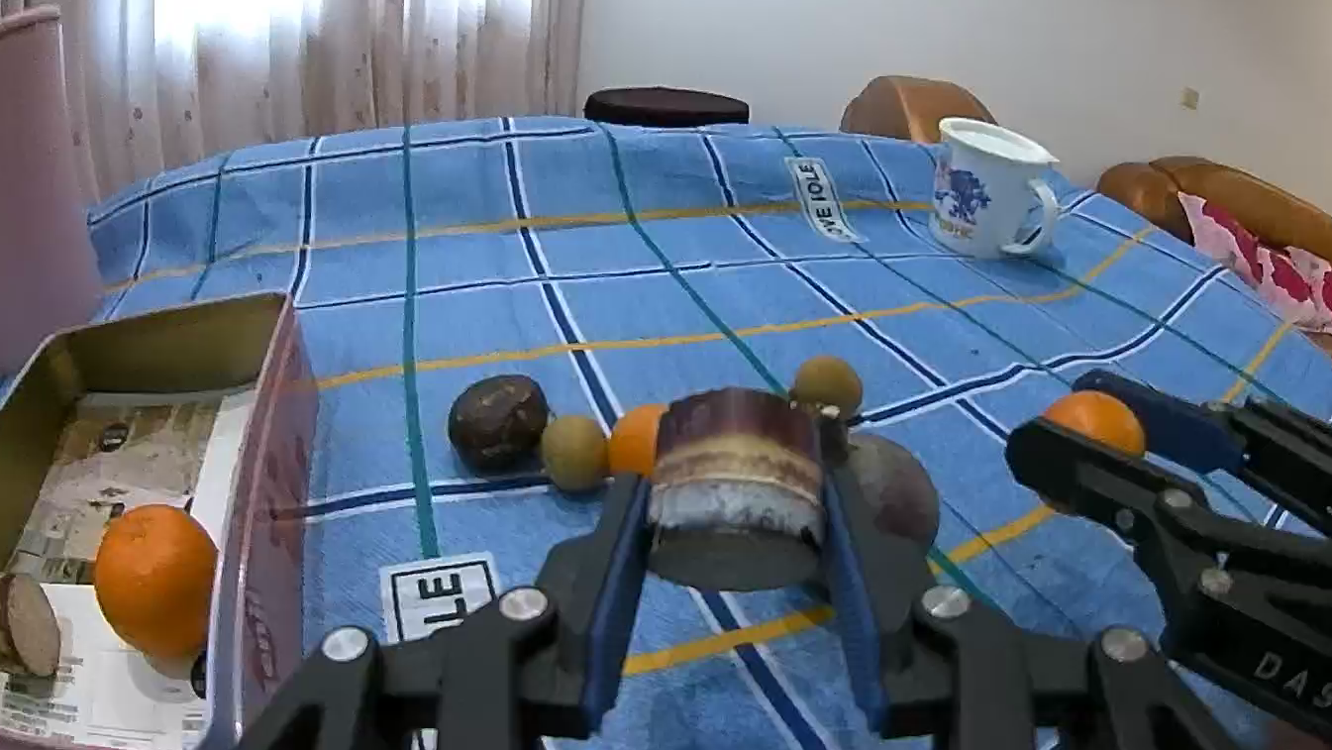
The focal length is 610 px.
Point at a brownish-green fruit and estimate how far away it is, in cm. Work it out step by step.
Position in the image: (573, 447)
Edge pixels: (574, 415), (574, 492)
Apparent size = 492 - 415 = 77 px
Physical size ≈ 2.6 cm
Depth = focal length × physical size / apparent size = 610 × 2.6 / 77 = 20.6 cm
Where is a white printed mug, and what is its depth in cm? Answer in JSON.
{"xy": [991, 187], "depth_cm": 43.2}
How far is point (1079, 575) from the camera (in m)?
0.179
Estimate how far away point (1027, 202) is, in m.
0.435
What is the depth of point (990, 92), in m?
2.315
